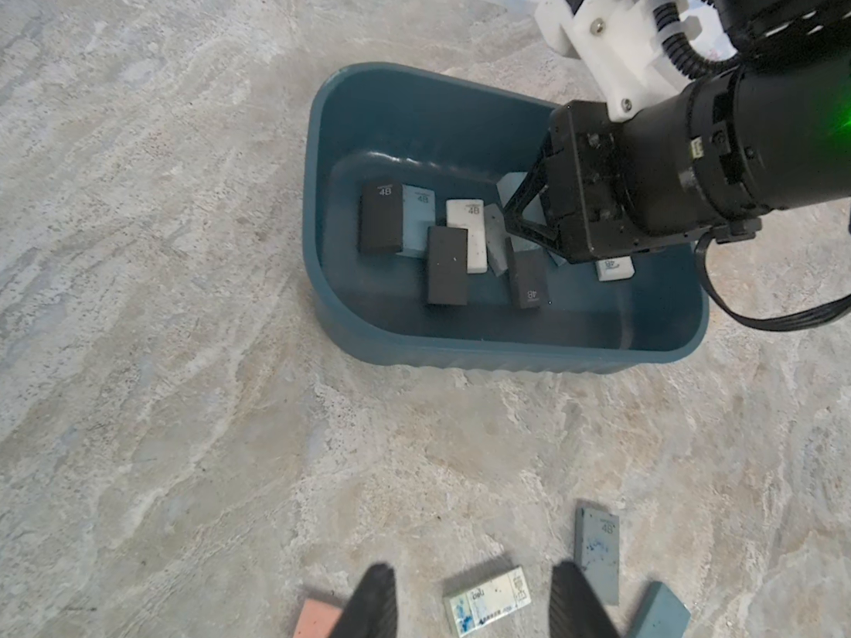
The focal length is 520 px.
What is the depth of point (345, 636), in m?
0.075
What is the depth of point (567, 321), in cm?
35.7
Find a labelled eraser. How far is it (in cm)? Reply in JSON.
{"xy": [381, 203], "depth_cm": 31.9}
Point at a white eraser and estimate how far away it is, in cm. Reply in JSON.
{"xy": [464, 209], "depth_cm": 33.8}
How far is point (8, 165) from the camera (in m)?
0.265
